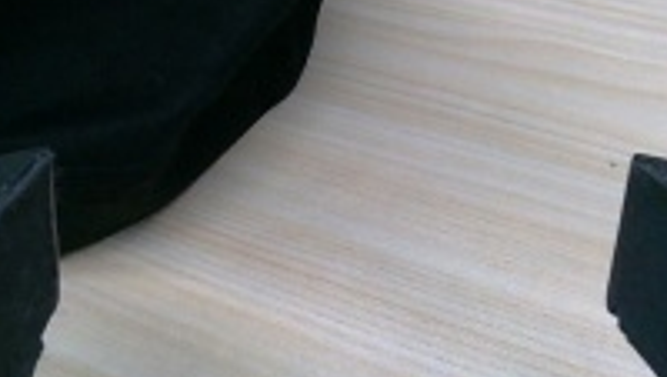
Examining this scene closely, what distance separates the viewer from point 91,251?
0.170 metres

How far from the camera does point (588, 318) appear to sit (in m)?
0.168

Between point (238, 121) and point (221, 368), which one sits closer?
point (221, 368)

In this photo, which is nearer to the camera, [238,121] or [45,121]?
[45,121]

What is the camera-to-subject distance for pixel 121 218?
170mm

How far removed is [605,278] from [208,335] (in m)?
0.092

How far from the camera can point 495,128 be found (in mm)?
207

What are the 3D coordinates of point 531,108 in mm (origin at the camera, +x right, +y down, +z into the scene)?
(56, -23, 213)

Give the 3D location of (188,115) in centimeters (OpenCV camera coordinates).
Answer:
(-3.3, -1.7, 16.3)

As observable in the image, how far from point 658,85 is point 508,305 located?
3.84 inches

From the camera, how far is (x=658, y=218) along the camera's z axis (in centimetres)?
9.1

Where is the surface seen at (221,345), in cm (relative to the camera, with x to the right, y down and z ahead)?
(-2.4, 3.3, 15.7)

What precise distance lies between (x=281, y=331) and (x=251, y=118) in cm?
6.3

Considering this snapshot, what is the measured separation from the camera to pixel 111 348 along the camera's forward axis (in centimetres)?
15.4

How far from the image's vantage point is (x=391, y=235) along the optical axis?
0.589 ft

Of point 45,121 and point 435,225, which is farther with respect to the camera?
point 435,225

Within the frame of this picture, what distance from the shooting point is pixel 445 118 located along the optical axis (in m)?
0.208

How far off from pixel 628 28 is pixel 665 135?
1.97 inches

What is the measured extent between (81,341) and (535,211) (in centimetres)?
11.3

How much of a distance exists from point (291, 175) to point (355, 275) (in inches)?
1.36

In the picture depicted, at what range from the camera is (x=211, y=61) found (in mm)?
163
